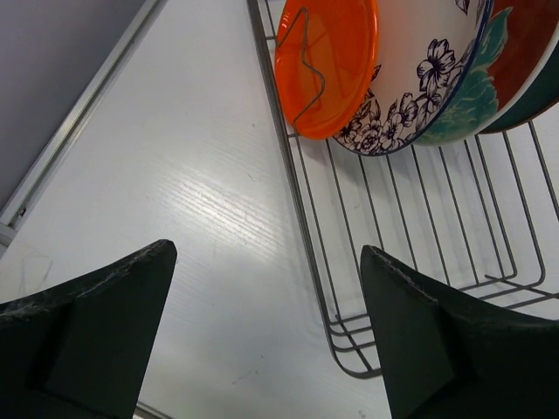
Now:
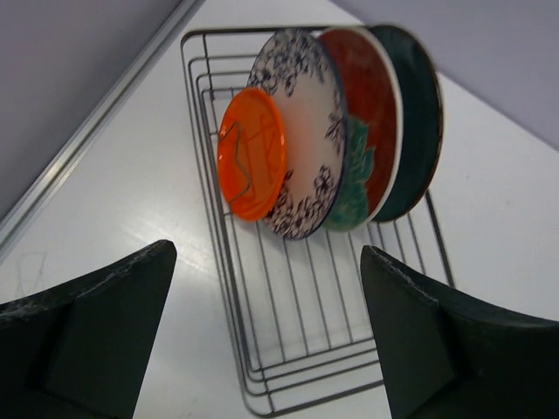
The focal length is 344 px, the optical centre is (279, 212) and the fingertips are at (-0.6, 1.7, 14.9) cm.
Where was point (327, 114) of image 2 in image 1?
out of view
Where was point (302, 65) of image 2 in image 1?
out of view
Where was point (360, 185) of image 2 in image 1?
[479, 73]
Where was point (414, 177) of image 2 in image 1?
out of view
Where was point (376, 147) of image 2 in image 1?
[512, 8]
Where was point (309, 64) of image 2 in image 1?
out of view
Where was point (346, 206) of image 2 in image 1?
[454, 107]
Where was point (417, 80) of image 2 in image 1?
out of view
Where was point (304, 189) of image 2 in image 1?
[399, 86]
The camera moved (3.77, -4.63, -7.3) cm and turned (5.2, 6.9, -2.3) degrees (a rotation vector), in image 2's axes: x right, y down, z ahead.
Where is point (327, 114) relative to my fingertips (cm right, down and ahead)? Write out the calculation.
In image 1: out of view, so can't triangulate
Depth by eye: about 29.8 cm
Right of the camera = (x - centre x) * depth / focal length = (327 - 279) * 29.8 / 344 = 4.2 cm
Down from the camera = (y - centre y) * depth / focal length = (114 - 212) * 29.8 / 344 = -8.5 cm
Offset = (right, down, depth) - fingertips = (4.2, -8.5, 29.8) - (-0.6, 1.7, 14.9) = (4.8, -10.2, 14.9) cm
If I closed now, would that point be between the fingertips? no
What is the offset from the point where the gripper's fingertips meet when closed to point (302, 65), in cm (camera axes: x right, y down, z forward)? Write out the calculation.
In image 1: out of view, so can't triangulate
Depth by eye: about 31.9 cm
Right of the camera = (x - centre x) * depth / focal length = (302 - 279) * 31.9 / 344 = 2.1 cm
Down from the camera = (y - centre y) * depth / focal length = (65 - 212) * 31.9 / 344 = -13.6 cm
Offset = (right, down, depth) - fingertips = (2.1, -13.6, 31.9) - (-0.6, 1.7, 14.9) = (2.7, -15.3, 17.0) cm
If I closed now, would that point be between the fingertips? no
